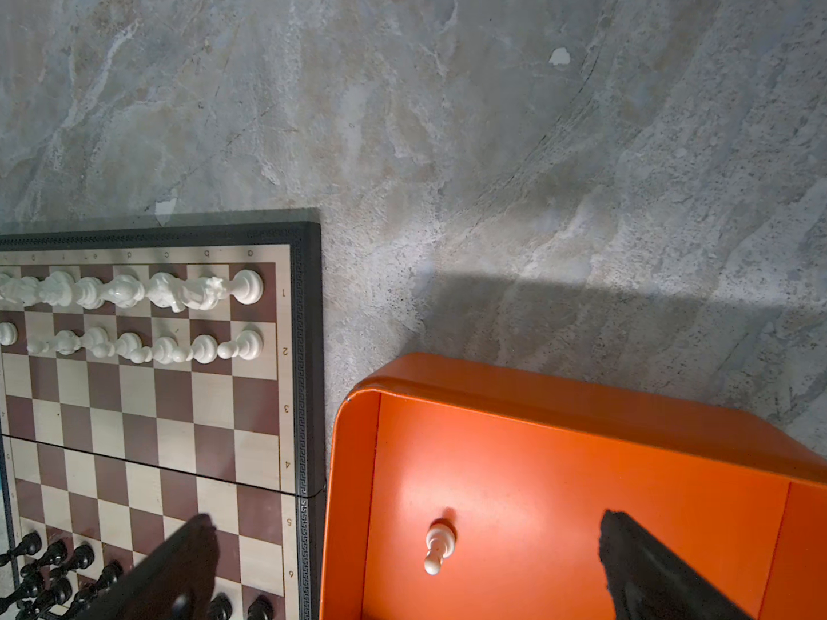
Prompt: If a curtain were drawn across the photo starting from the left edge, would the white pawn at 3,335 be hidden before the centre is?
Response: yes

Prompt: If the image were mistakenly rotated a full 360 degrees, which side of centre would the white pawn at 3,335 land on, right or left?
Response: left

